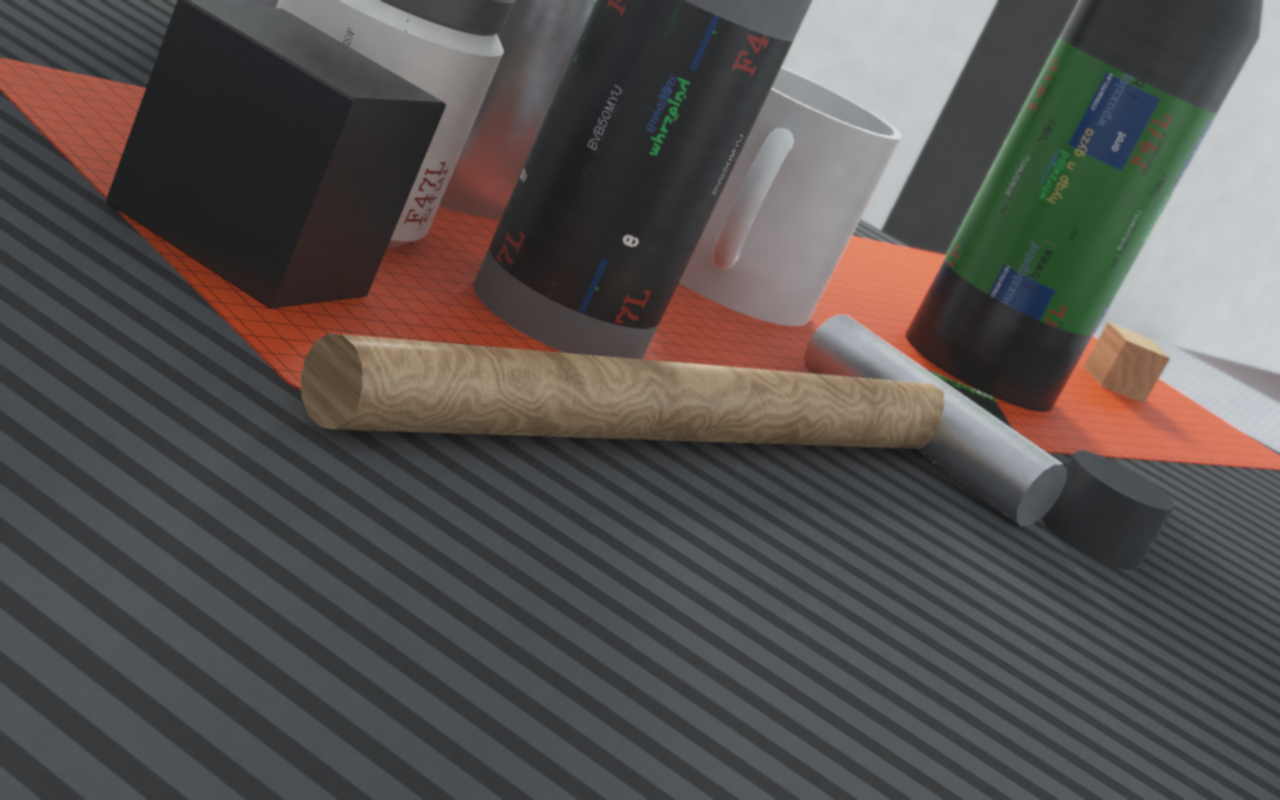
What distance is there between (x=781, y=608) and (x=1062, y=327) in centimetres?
35.2

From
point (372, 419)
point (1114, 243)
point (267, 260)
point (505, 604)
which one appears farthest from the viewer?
point (1114, 243)

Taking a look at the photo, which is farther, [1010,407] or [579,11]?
[1010,407]

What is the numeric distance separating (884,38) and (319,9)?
11.686ft

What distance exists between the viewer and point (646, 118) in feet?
1.948

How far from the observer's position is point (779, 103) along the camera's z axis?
73.9cm

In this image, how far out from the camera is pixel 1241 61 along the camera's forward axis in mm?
785

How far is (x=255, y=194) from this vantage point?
537 millimetres

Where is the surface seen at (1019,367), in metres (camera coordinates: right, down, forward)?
(0.168, -0.014, 0.817)

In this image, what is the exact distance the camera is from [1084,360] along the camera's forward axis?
3.218 feet

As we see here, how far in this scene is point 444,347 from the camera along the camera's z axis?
49.8 centimetres

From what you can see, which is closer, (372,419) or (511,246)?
(372,419)

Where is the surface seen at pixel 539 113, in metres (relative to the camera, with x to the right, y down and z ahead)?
(-0.039, -0.111, 0.717)

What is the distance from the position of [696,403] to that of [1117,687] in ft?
0.507

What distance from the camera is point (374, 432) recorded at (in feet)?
1.624

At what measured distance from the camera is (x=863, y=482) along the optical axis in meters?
0.636

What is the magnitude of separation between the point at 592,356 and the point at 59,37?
0.948 ft
